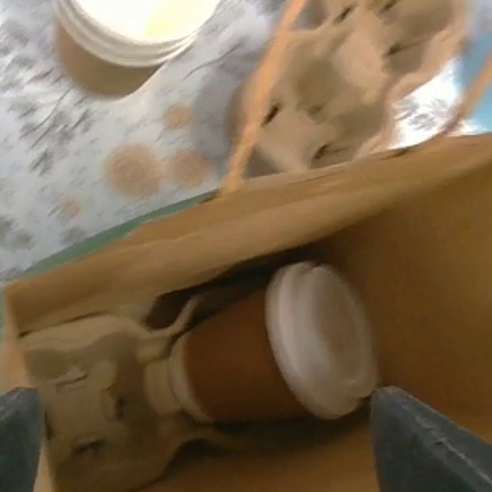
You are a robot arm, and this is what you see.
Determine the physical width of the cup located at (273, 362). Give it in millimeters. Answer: 73 millimeters
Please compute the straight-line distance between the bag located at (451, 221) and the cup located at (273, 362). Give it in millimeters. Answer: 114 millimeters
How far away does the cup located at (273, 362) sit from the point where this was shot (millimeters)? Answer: 361 millimeters
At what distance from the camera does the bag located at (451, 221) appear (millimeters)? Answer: 316 millimeters
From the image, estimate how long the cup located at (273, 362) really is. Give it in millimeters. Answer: 121 millimeters
